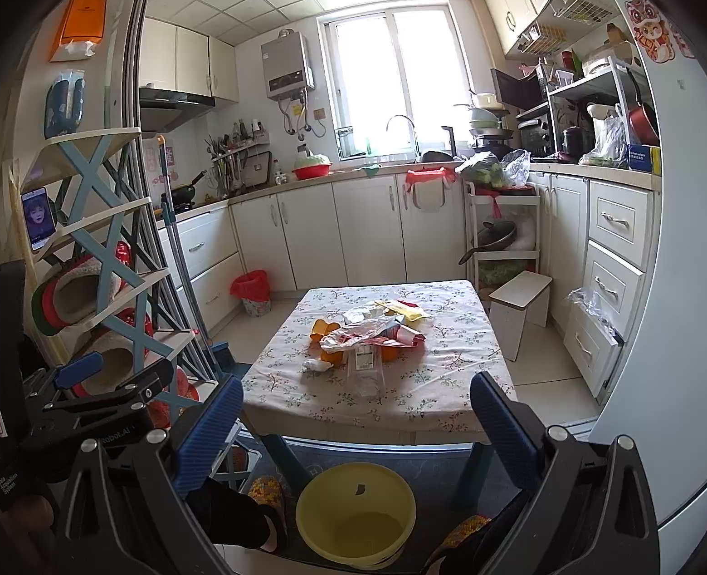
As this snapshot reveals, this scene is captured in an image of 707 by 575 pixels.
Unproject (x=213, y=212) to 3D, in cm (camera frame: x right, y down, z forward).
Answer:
(-88.6, -48.3, 157.4)

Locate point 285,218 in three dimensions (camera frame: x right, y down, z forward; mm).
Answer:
(-428, -437, 1691)

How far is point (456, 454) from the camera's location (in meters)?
0.680

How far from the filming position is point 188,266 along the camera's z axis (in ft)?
4.500

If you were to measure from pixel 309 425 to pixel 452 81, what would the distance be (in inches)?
89.52

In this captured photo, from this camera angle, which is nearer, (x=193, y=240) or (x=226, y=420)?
(x=226, y=420)

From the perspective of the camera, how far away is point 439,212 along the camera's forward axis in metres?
1.468

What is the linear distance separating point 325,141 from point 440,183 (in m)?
1.082

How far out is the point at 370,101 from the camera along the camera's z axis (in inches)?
70.61

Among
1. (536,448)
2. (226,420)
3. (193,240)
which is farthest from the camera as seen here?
(193,240)

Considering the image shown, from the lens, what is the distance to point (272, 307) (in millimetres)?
1865

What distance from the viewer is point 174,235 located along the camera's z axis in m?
0.816

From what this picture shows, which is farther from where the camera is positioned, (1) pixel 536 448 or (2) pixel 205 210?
(2) pixel 205 210

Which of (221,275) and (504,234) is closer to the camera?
(504,234)

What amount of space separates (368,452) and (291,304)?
1.252 metres

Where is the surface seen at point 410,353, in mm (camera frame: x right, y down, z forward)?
(110, 127, 522)

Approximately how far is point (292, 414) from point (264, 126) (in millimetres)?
2241

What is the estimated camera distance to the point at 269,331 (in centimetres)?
157.4

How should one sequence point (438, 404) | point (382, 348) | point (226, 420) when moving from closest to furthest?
point (226, 420), point (438, 404), point (382, 348)

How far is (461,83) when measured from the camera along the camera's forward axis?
156.1 cm

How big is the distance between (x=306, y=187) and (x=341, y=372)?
1348 millimetres

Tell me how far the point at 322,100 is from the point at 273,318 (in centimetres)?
166.7

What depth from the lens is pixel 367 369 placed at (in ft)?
1.349
